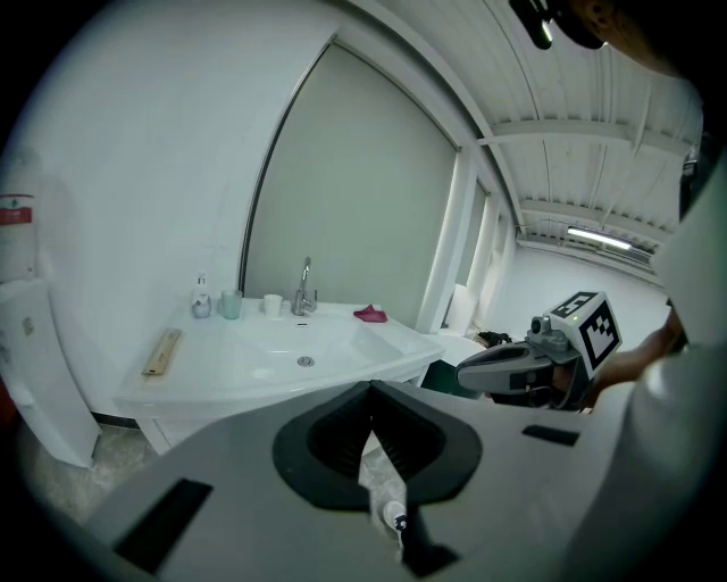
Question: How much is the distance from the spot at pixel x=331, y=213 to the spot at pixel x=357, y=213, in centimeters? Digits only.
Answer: 17.8

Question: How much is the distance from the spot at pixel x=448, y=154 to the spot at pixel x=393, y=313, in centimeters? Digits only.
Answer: 172.1

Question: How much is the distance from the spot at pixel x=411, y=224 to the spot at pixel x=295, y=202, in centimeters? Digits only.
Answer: 91.3

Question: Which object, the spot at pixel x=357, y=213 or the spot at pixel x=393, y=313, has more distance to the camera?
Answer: spot at pixel x=393, y=313

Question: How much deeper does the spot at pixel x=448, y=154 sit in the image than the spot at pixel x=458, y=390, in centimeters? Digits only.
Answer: 51.3

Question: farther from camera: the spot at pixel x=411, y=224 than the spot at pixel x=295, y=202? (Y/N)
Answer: Y

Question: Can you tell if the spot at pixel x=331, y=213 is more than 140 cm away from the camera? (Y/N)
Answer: N

